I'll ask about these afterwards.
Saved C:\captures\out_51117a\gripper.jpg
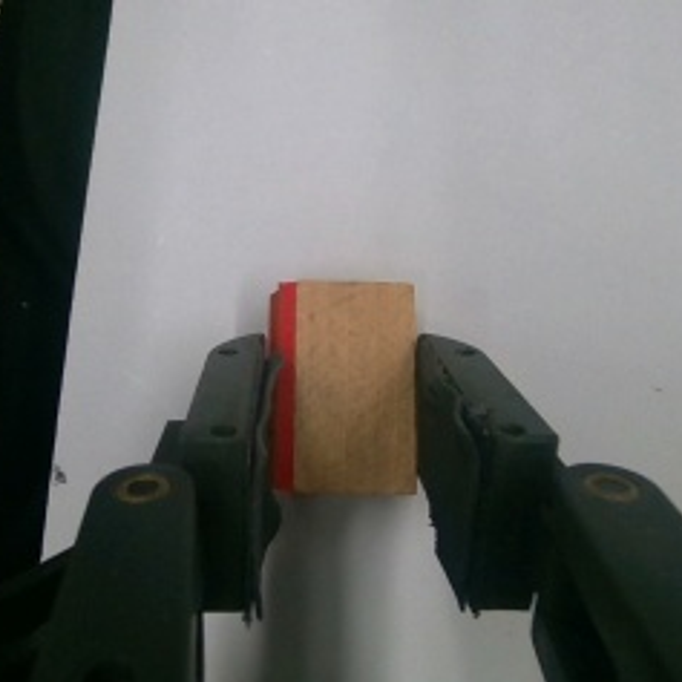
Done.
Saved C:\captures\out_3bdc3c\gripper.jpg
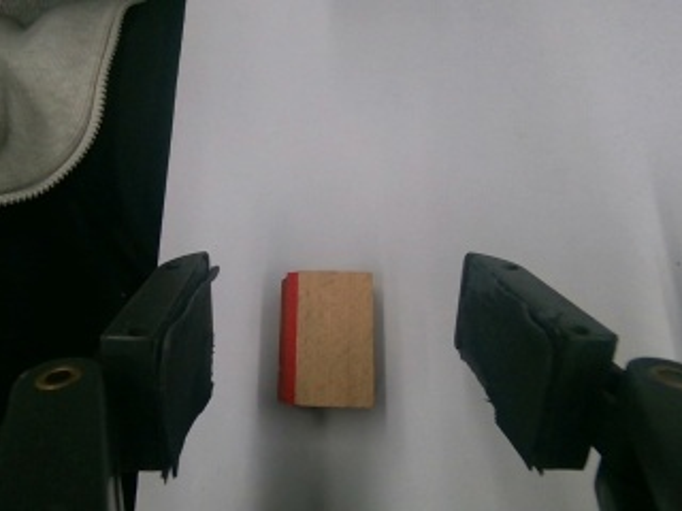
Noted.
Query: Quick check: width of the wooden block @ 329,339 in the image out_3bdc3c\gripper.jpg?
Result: The wooden block @ 329,339 in the image out_3bdc3c\gripper.jpg is approximately 25 millimeters in width.
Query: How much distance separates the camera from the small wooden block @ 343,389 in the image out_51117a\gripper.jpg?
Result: Looking through the camera, the small wooden block @ 343,389 in the image out_51117a\gripper.jpg is about 88 millimeters away.
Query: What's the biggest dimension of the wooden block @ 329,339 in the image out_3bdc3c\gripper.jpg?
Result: Measured along its longest side, the wooden block @ 329,339 in the image out_3bdc3c\gripper.jpg is about 35 millimeters.
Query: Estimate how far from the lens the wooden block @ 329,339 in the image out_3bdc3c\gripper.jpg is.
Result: In camera coordinates, the wooden block @ 329,339 in the image out_3bdc3c\gripper.jpg has a depth of 122 millimeters.
